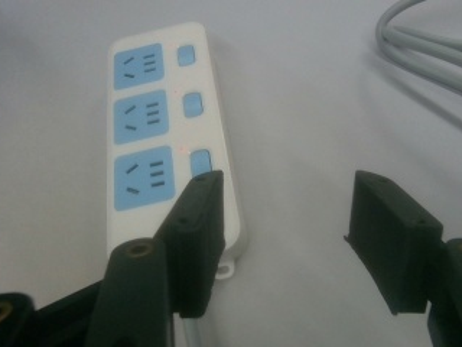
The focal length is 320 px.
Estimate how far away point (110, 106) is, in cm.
20.0
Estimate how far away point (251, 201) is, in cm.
19.6
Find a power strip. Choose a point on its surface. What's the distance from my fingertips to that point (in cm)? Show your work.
Where the fingertips would meet: at (285, 191), depth: about 11.2 cm
Power strip: at (168, 148), depth: about 18.2 cm
Forward = object depth - fingertip depth = 18.2 - 11.2 = 7.0 cm
Right of the fingertips: about -6.2 cm
Down from the fingertips: about -2.1 cm
Distance = sqrt(forward^2 + right^2 + down^2) = sqrt(7.0^2 + (-6.2)^2 + (-2.1)^2) = 9.6 cm
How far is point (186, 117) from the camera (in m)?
0.189
